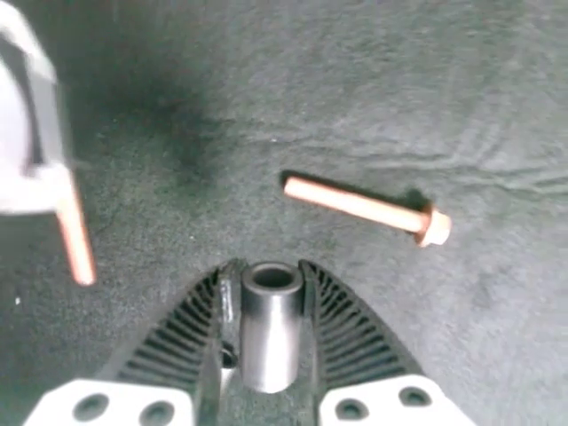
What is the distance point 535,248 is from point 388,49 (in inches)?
4.93

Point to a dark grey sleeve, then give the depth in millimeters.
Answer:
(269, 323), 120 millimeters

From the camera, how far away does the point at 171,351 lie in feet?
0.294

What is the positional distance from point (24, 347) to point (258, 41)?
19.6cm

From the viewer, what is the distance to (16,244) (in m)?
0.199

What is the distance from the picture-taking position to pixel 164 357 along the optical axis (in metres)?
0.088

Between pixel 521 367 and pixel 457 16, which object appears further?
pixel 521 367

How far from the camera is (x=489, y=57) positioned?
7.27 inches

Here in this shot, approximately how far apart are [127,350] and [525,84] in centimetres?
19.9

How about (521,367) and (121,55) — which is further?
(521,367)

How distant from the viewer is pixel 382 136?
0.192m

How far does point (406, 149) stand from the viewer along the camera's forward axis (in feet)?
0.636

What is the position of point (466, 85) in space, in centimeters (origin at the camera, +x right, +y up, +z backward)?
(8.7, 5.6, -18.8)

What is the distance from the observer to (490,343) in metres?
0.217

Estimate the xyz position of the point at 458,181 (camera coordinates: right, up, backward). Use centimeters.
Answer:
(8.8, 1.3, -19.8)

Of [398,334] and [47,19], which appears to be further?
[398,334]

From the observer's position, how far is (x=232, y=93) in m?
0.187
